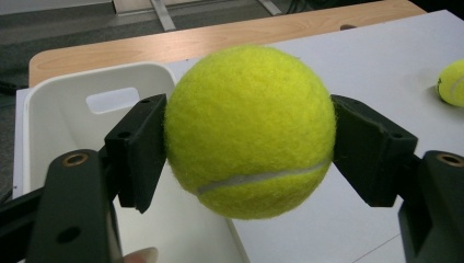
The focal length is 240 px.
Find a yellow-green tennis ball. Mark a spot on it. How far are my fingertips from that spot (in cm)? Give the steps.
Where the fingertips would meet: at (242, 121), depth: about 10.8 cm
Yellow-green tennis ball: at (250, 118), depth: about 7.6 cm
Forward = object depth - fingertip depth = 7.6 - 10.8 = -3.2 cm
Right of the fingertips: about 0.1 cm
Down from the fingertips: about 0.1 cm
Distance = sqrt(forward^2 + right^2 + down^2) = sqrt((-3.2)^2 + 0.1^2 + 0.1^2) = 3.2 cm
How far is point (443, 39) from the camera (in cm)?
45.9
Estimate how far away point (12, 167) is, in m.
0.930
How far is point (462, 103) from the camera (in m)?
0.323
